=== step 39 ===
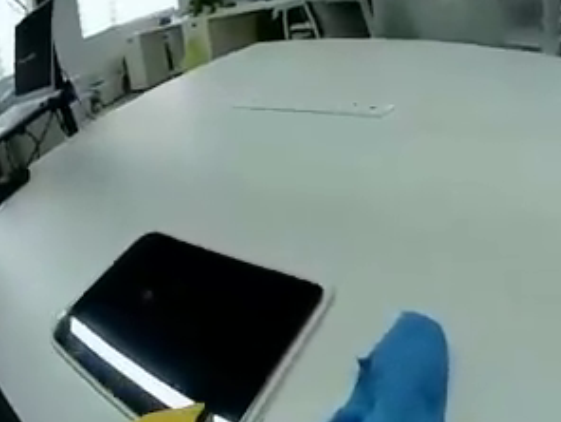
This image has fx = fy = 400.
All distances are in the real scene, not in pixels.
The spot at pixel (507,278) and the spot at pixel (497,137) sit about 0.27 metres from each other.
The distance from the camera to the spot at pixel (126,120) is 0.83 metres.
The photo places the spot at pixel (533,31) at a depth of 1.29 metres.
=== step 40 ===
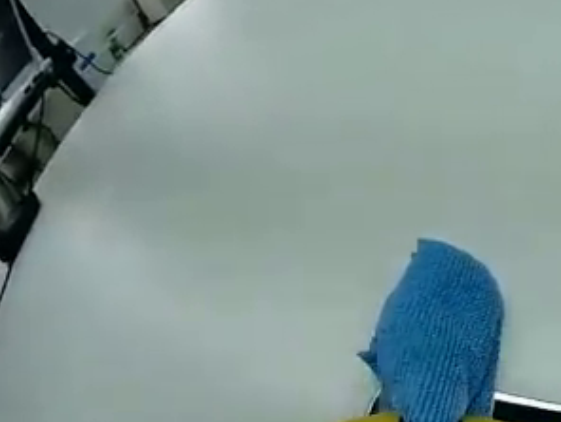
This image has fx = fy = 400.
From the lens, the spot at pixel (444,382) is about 0.09 metres away.
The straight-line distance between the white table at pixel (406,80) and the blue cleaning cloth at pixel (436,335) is 0.18 metres.
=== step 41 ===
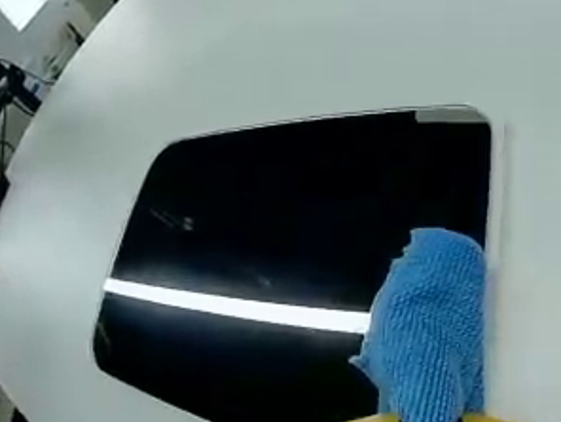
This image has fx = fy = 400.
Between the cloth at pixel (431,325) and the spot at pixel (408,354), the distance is 0.01 metres.
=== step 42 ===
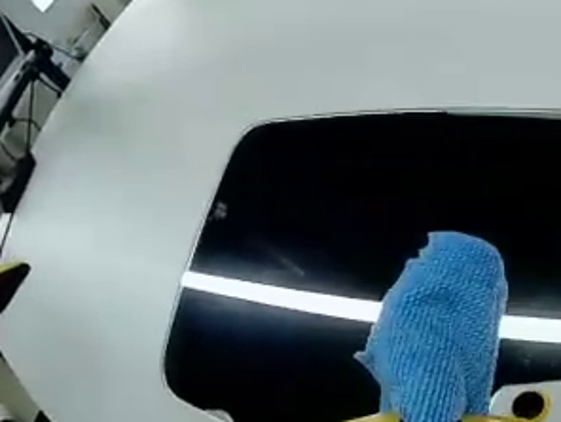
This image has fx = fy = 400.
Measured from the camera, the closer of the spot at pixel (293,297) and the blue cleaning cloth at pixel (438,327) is the blue cleaning cloth at pixel (438,327).
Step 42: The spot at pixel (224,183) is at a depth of 0.23 metres.
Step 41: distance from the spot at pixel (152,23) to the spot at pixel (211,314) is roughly 0.45 metres
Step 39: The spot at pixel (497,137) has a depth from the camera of 0.46 metres.
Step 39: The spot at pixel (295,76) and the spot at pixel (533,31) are 1.18 metres apart.
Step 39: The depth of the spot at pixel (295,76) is 0.83 metres.
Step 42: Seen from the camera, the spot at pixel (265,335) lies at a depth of 0.17 metres.
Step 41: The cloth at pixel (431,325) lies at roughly 0.10 metres from the camera.
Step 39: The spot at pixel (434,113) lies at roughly 0.55 metres from the camera.
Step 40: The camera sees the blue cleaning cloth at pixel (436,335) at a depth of 0.09 metres.
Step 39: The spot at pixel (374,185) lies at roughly 0.41 metres from the camera.
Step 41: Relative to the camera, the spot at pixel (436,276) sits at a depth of 0.10 metres.
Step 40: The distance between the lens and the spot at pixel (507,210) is 0.15 metres.
